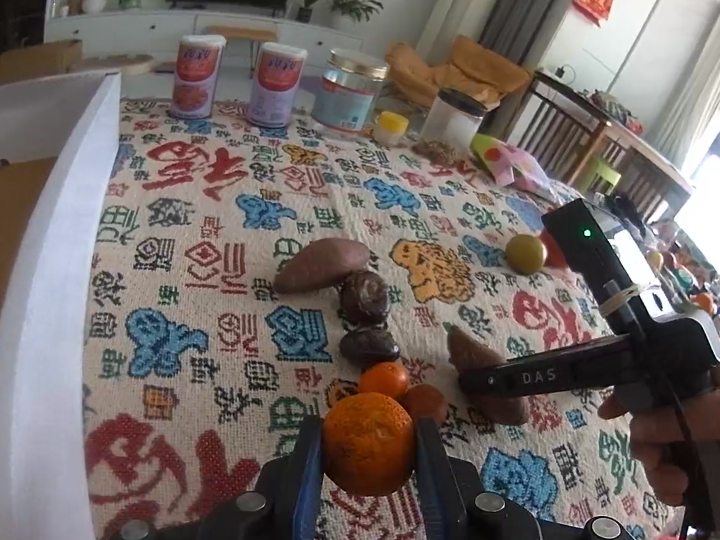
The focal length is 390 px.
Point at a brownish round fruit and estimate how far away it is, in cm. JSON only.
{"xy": [369, 444], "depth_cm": 10.6}
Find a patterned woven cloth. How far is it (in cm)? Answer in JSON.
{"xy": [204, 369], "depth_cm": 24.0}
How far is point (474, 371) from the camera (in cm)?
27.8
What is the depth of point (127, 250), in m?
0.278
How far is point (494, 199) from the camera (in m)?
0.574
